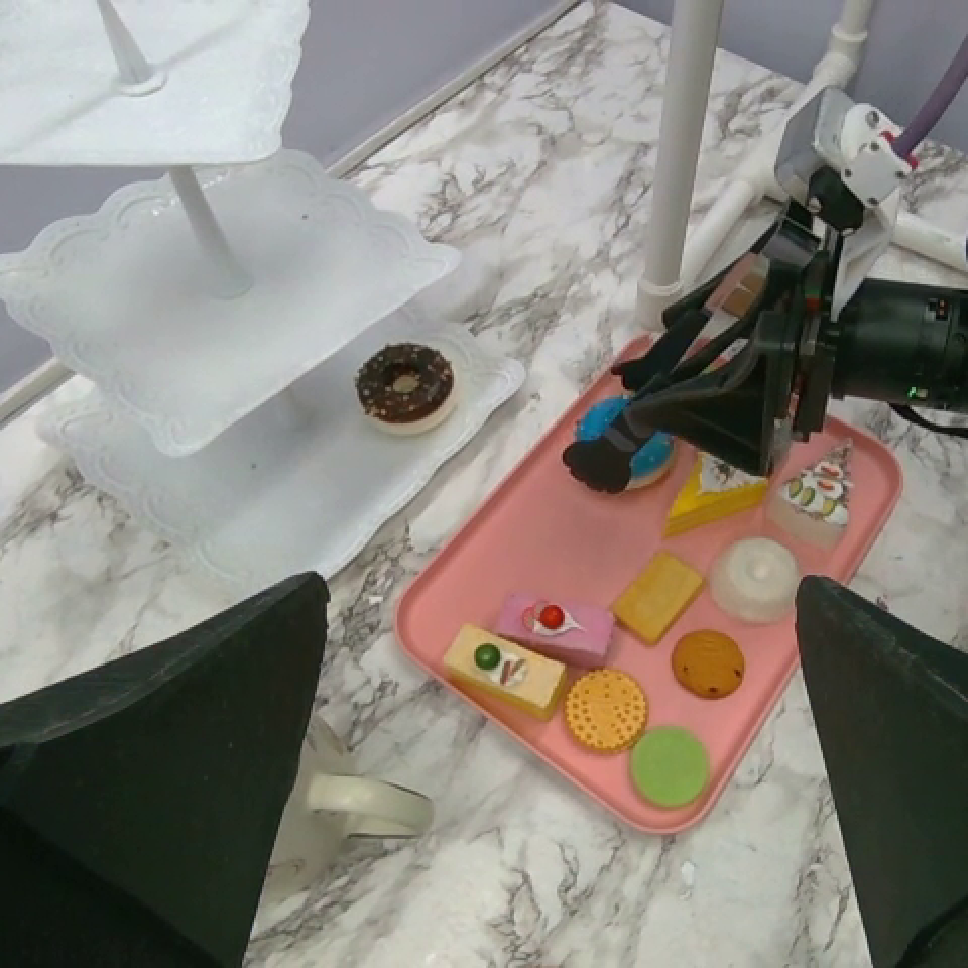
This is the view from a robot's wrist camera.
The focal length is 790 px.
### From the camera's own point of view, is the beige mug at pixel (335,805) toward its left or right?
Left

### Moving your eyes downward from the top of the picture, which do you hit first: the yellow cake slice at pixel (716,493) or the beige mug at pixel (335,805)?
The yellow cake slice

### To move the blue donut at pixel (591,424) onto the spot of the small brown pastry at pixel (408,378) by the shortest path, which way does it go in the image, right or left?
Left

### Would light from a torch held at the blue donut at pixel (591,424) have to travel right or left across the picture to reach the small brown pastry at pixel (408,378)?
Left

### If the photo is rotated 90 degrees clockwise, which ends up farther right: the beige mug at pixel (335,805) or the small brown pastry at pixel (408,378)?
The small brown pastry

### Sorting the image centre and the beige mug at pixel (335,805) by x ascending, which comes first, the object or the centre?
The object

